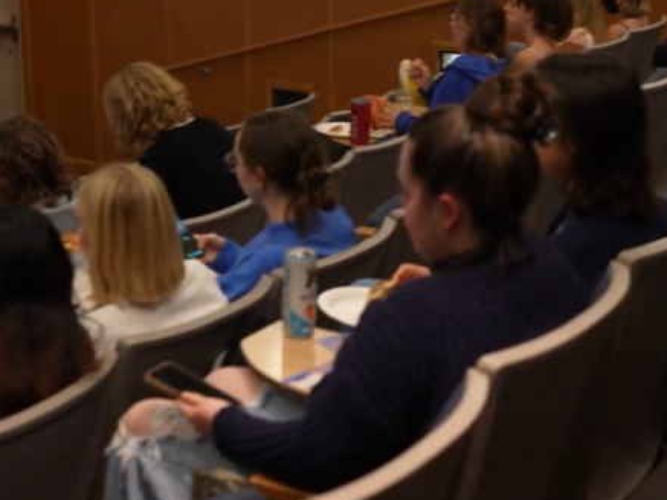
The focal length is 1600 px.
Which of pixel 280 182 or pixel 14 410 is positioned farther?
pixel 280 182

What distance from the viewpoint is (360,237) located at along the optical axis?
3672 millimetres

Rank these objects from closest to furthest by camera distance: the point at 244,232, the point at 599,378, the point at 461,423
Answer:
the point at 461,423 → the point at 599,378 → the point at 244,232

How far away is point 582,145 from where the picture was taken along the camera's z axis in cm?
265

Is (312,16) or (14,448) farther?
(312,16)

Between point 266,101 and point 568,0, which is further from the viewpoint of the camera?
point 266,101

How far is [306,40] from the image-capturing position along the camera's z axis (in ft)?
31.1

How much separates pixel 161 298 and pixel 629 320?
0.90 m

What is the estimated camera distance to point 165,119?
4542mm

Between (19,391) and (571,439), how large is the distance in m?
0.87

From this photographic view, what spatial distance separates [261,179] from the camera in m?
3.29

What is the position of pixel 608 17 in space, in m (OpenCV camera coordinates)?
(1.43, -1.21, 8.30)

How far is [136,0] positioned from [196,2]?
19.0 inches

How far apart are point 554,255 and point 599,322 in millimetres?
257

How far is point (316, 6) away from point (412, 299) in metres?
7.44

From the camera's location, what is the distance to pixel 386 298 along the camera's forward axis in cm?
209

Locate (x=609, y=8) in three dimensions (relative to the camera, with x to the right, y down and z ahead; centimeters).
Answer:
(107, -94, 619)

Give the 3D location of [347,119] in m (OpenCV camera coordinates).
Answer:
(0.05, -0.48, 5.99)

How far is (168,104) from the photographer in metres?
4.54

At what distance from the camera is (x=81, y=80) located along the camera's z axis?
1058cm

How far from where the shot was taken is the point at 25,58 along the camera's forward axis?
10.8 meters

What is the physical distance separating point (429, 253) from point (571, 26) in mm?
3321

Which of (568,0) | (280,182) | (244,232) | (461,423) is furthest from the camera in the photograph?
(568,0)
